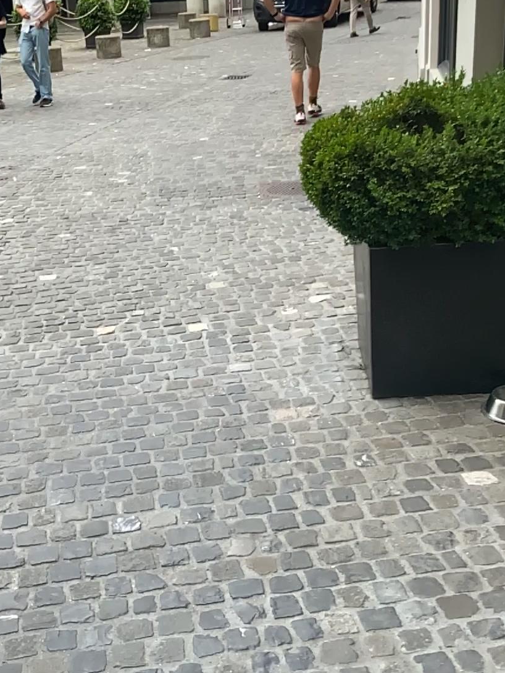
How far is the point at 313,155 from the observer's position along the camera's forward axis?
359 cm

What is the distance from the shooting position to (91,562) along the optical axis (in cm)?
283

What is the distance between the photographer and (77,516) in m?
3.08

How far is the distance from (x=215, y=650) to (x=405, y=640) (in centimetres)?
46

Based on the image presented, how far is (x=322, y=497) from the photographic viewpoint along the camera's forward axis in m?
3.10

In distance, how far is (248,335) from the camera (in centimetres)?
446

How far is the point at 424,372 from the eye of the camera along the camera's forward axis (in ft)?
12.2

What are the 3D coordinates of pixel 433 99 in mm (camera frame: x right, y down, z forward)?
(654, -859, 3634)

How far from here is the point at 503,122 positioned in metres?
3.40

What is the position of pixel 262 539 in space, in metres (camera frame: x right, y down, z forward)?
(0.03, 0.59, 2.90)

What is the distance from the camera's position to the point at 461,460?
327 cm

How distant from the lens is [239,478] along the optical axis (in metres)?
3.24

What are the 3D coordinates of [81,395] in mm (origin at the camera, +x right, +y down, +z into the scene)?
(-692, 241, 3969)
